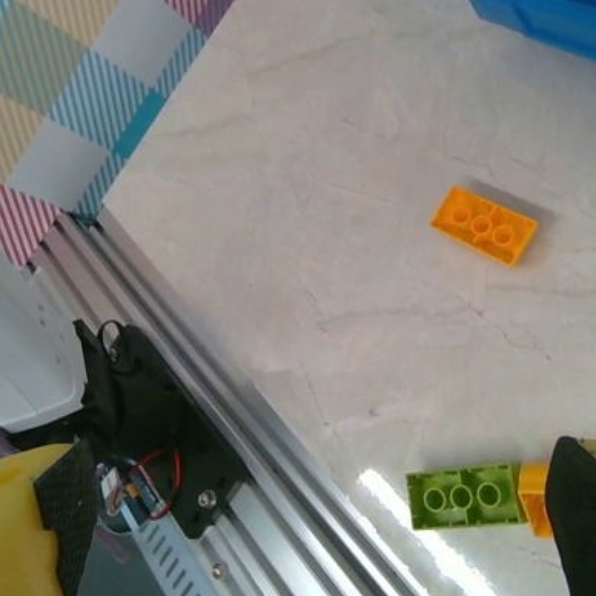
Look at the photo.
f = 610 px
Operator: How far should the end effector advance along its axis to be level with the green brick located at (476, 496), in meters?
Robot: 0.174 m
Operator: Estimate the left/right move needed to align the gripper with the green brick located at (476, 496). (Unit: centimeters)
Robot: 9.1 cm right
